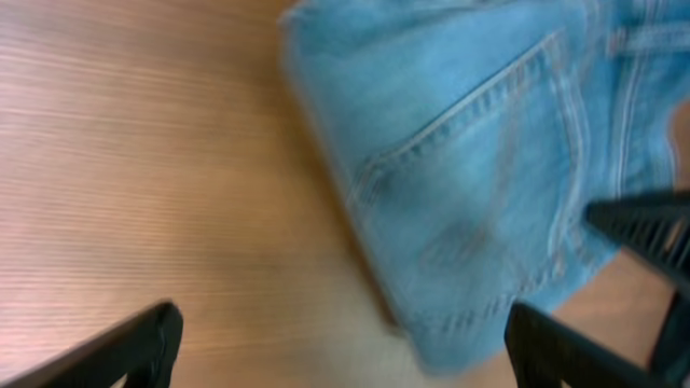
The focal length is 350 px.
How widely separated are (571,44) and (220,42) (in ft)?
0.76

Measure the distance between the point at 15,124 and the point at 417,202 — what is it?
0.624 ft

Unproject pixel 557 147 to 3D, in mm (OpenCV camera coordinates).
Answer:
(157, -35, 257)

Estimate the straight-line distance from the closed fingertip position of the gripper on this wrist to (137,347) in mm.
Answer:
49

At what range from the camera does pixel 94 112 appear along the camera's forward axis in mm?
141

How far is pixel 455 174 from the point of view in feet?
0.72

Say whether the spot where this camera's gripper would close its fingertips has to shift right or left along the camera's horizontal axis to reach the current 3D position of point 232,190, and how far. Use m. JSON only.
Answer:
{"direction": "left", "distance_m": 0.054}

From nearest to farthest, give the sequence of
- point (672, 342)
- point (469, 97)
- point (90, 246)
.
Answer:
point (90, 246) < point (469, 97) < point (672, 342)

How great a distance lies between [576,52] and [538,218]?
0.396 ft

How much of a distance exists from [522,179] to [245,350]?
213 mm

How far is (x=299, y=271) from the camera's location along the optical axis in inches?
7.77

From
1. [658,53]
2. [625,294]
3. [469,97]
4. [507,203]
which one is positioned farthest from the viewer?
[625,294]

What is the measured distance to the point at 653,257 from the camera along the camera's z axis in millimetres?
213

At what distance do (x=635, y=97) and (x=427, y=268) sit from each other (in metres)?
0.23

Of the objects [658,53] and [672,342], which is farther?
[672,342]

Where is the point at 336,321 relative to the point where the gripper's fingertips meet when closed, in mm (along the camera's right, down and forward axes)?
(-4, 45, 122)

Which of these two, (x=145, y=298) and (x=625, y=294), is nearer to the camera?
(x=145, y=298)

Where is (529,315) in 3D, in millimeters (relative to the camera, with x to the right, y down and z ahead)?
(45, 29, 84)

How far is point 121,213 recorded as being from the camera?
0.504ft

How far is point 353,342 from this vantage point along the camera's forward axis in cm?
22.6

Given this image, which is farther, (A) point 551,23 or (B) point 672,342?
(B) point 672,342

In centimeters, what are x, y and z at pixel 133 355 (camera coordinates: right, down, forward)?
(-4.6, 3.4, 7.4)

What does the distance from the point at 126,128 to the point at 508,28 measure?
0.21m

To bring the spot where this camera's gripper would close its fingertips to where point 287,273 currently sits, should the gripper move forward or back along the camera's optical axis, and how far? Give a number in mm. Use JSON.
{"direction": "forward", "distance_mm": 99}

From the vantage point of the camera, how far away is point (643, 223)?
0.22 meters

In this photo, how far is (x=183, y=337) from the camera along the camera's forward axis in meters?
0.18

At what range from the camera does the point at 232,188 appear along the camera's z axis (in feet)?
0.56
